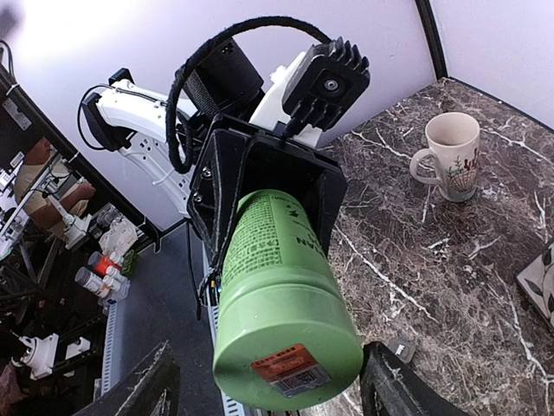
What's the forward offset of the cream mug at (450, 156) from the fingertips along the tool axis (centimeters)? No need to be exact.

33 centimeters

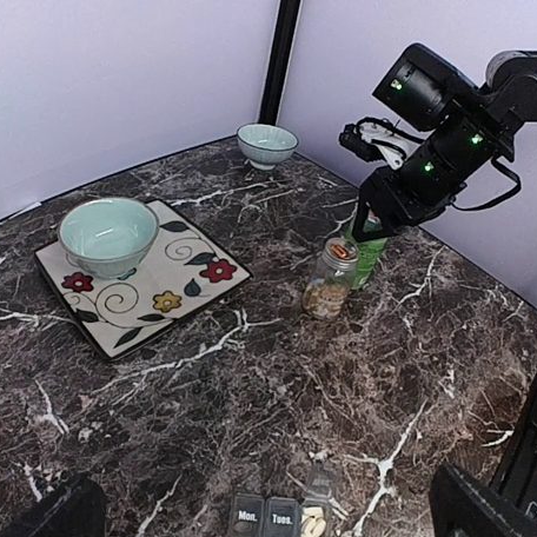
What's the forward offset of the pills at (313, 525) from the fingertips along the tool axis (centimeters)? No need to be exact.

13 centimeters

